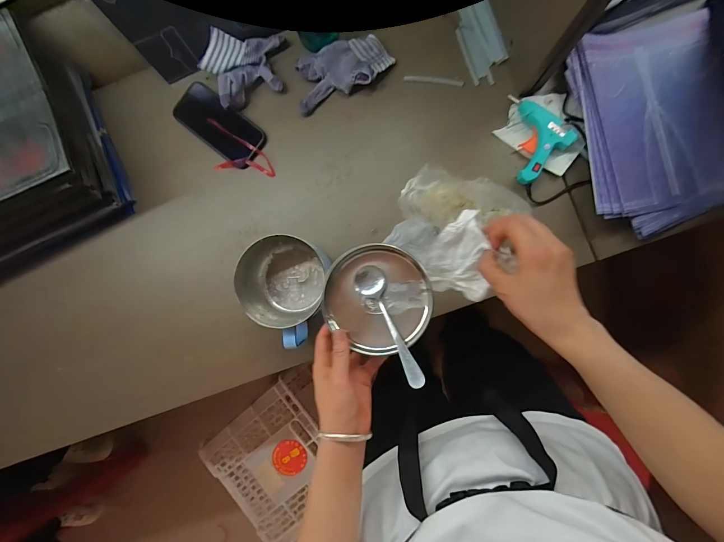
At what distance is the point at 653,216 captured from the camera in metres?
0.489

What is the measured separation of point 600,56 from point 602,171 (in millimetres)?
187

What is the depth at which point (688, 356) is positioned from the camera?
106.3cm

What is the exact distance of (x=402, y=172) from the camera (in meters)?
0.545

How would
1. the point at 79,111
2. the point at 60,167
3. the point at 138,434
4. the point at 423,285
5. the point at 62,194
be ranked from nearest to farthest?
the point at 423,285, the point at 60,167, the point at 62,194, the point at 79,111, the point at 138,434

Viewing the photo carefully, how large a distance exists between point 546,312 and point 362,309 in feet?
0.675

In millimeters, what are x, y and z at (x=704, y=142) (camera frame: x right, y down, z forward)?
(539, -202, 497)

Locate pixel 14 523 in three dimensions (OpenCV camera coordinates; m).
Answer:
(-1.263, 0.919, 1.148)

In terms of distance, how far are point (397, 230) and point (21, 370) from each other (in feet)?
3.909

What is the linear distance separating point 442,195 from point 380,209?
0.343 ft

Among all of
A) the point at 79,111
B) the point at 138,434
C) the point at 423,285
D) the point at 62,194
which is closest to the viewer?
the point at 423,285

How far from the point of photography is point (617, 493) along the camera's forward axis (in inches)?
12.22

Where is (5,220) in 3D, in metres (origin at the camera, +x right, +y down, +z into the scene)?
(-0.555, -0.079, 0.492)

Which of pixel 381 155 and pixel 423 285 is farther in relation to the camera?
pixel 381 155

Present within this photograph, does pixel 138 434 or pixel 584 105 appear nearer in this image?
pixel 584 105

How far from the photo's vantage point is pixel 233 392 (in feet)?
6.090

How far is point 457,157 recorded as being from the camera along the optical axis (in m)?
0.544

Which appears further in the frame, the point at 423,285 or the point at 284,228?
the point at 284,228

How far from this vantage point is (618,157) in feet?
1.592

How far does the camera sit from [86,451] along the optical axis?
47.77 inches

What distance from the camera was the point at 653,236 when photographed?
497 millimetres

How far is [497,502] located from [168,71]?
77.8 cm

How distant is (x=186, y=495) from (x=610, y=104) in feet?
7.740
